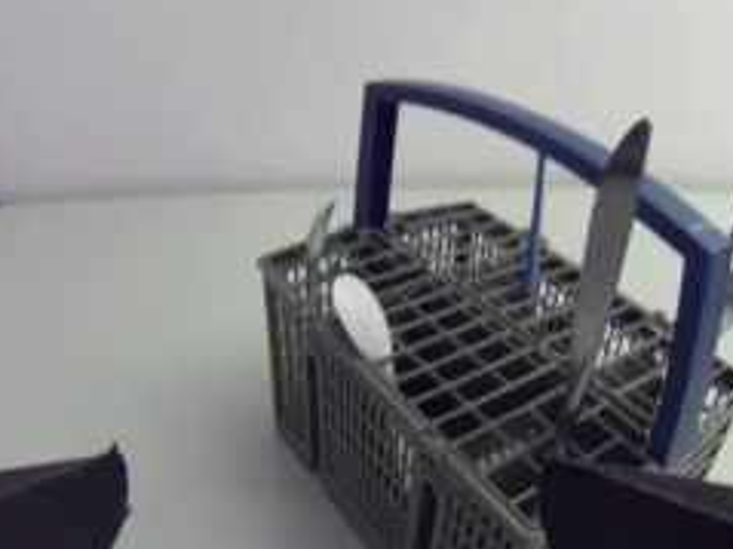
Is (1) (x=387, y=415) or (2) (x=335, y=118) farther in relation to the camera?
(2) (x=335, y=118)

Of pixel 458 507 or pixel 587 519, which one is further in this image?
pixel 458 507

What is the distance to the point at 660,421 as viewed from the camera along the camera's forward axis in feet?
0.78

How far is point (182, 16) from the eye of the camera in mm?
635

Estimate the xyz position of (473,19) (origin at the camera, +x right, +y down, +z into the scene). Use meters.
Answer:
(0.110, -0.258, 0.667)

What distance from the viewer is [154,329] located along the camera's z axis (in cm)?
51.1

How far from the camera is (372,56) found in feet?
2.23

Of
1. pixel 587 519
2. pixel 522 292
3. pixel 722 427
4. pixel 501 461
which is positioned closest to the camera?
pixel 587 519

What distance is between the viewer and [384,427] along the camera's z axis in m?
0.30

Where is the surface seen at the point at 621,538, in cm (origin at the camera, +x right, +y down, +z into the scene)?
(3.2, 3.3, 7.9)

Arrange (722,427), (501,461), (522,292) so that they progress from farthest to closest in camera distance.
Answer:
1. (522,292)
2. (722,427)
3. (501,461)

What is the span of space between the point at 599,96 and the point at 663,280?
0.24 m

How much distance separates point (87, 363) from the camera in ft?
1.55

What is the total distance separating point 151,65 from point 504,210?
15.22 inches

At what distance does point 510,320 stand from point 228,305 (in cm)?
28.1

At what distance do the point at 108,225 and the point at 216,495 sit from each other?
1.239 ft

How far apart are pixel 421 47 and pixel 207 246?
0.960 feet

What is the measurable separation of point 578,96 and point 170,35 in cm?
43.4

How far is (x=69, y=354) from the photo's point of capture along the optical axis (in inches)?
18.94

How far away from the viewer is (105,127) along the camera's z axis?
68.4 cm

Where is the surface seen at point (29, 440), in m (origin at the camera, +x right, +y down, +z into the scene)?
(-0.217, 0.107, 0.403)

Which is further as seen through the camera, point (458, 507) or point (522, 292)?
point (522, 292)

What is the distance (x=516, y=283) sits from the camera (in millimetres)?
353
